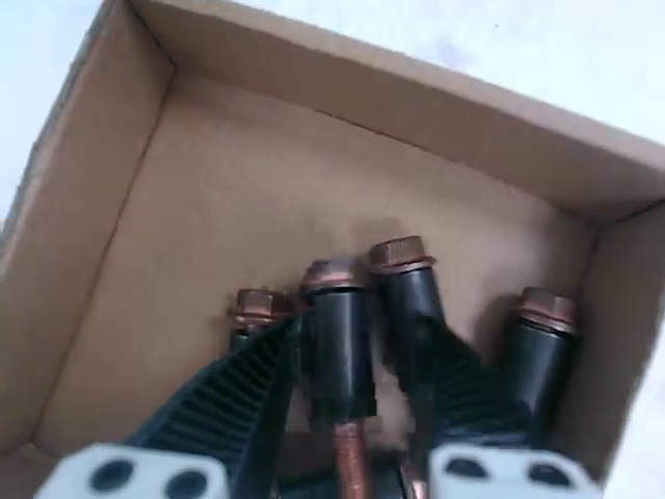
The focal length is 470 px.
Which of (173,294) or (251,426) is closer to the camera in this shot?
(251,426)

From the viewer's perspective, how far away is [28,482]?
137 millimetres

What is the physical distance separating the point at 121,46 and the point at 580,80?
0.466 feet

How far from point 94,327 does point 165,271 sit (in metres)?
0.030

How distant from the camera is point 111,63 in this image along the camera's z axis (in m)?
0.136

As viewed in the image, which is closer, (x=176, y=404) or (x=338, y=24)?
(x=176, y=404)

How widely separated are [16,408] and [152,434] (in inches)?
3.70

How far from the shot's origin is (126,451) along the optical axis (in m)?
0.076

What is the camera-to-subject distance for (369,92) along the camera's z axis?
0.419 ft

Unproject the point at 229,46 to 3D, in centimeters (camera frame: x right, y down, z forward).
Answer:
(-3.2, -5.8, 13.4)

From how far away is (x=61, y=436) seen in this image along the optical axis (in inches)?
6.10

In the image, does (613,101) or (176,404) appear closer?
(176,404)

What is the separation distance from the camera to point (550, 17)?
0.155m

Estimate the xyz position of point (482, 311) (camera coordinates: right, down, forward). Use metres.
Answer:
(0.044, 0.019, 0.146)

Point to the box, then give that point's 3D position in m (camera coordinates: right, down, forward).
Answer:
(416, 94), at (0.019, -0.039, 0.118)

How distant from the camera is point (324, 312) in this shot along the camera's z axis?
119 millimetres

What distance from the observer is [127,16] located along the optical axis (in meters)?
0.135

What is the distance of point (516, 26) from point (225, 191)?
11.1 centimetres
